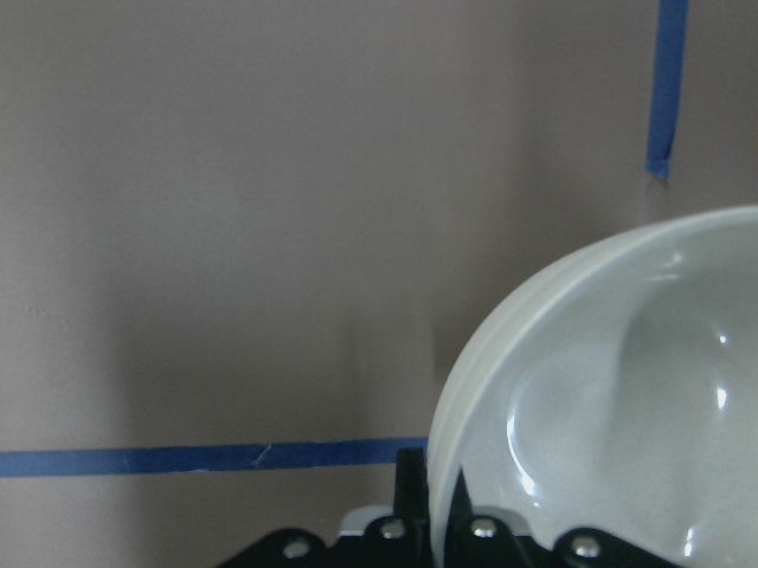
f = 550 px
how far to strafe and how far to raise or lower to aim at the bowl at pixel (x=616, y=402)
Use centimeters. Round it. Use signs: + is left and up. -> (-7, 1)
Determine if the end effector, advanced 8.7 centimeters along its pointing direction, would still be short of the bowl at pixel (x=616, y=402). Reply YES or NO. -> NO.
